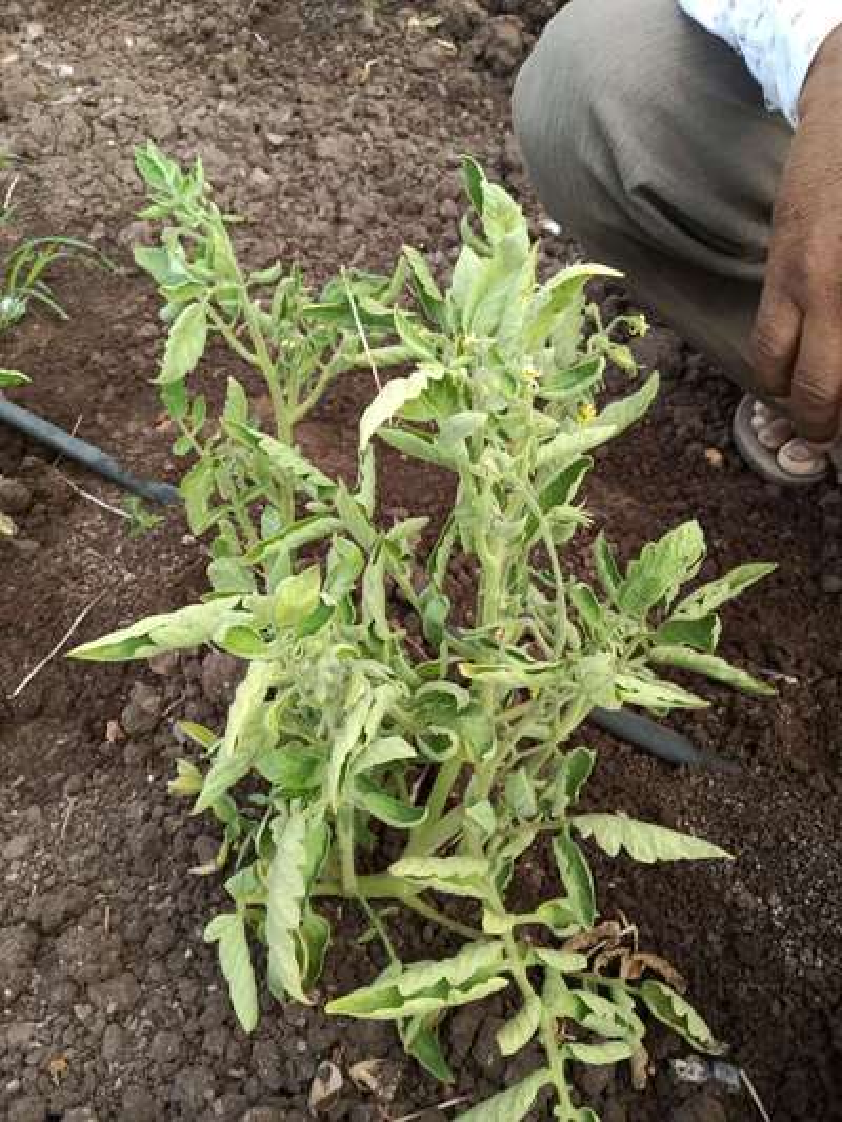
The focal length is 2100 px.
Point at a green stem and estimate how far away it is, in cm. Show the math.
Pixel: (542, 1024)
Edge pixels: (497, 899), (573, 1116)
Apparent span = √((573 − 497)² + (1116 − 899)²) = 230 px
Actual span ≈ 12.2 cm
Depth = focal length × actual span ÷ apparent span = 2100 × 12.2 ÷ 230 = 111.4 cm
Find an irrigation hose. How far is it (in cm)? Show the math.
Pixel: (657, 739)
Edge pixels: (592, 712), (737, 769)
Apparent span = √((737 − 592)² + (769 − 712)²) = 156 px
Actual span ≈ 10.1 cm
Depth = focal length × actual span ÷ apparent span = 2100 × 10.1 ÷ 156 = 136.0 cm
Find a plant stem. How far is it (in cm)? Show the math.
Pixel: (398, 895)
Edge pixels: (323, 880), (480, 931)
Apparent span = √((480 − 323)² + (931 − 880)²) = 165 px
Actual span ≈ 9.5 cm
Depth = focal length × actual span ÷ apparent span = 2100 × 9.5 ÷ 165 = 120.9 cm
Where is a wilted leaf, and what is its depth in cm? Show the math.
Pixel: (236, 965)
Edge pixels: (222, 914), (253, 1030)
Apparent span = √((253 − 222)² + (1030 − 914)²) = 120 px
Actual span ≈ 6.3 cm
Depth = focal length × actual span ÷ apparent span = 2100 × 6.3 ÷ 120 = 110.2 cm
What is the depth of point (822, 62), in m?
1.23
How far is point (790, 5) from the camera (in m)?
1.27
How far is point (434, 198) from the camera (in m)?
1.82
